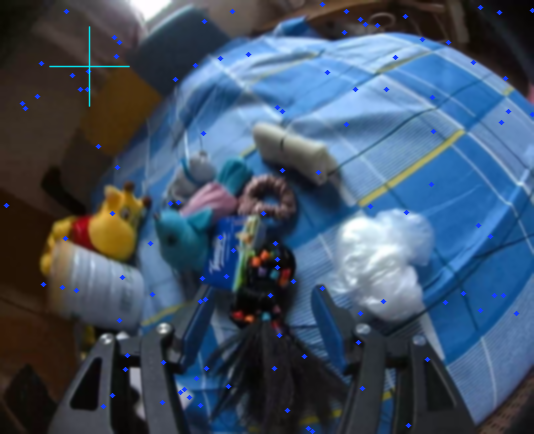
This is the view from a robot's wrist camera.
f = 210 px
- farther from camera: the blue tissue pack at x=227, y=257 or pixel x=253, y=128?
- Pixel x=253, y=128 is the farther one.
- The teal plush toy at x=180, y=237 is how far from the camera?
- It's 20.1 cm away.
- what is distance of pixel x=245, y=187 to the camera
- The camera is 23.0 cm from pixel x=245, y=187.
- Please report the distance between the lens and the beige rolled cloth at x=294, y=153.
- It's 17.6 cm away.
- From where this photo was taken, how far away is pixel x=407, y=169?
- Maybe 14.7 cm.
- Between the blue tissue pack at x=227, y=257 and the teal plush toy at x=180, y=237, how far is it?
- They're about 5.8 cm apart.
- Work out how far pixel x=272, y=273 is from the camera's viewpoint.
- It's about 15.5 cm away.
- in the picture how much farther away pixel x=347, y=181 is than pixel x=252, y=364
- Roughly 5.4 cm.
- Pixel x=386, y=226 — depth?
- Its depth is about 10.7 cm.
